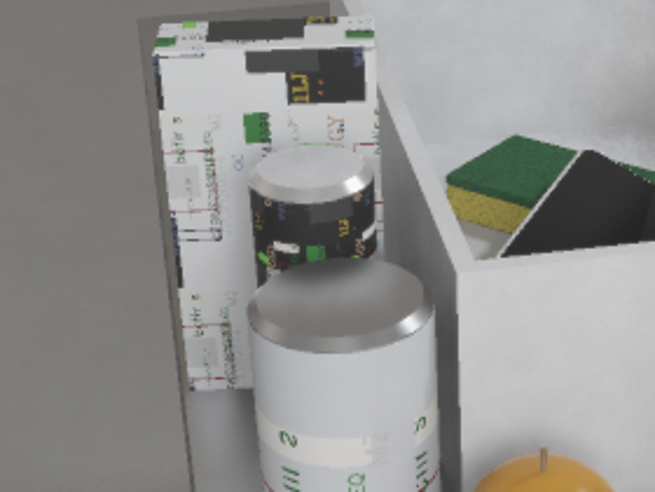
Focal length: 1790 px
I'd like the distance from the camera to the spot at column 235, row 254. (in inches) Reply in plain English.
In this image, the depth of the spot at column 235, row 254 is roughly 32.7 inches.
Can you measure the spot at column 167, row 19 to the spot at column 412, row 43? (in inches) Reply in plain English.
In the real scene, the spot at column 167, row 19 and the spot at column 412, row 43 are separated by 12.4 inches, point to point.
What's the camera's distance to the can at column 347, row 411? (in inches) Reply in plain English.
In this image, the depth of the can at column 347, row 411 is roughly 27.2 inches.
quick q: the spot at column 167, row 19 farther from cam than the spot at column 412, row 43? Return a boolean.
True
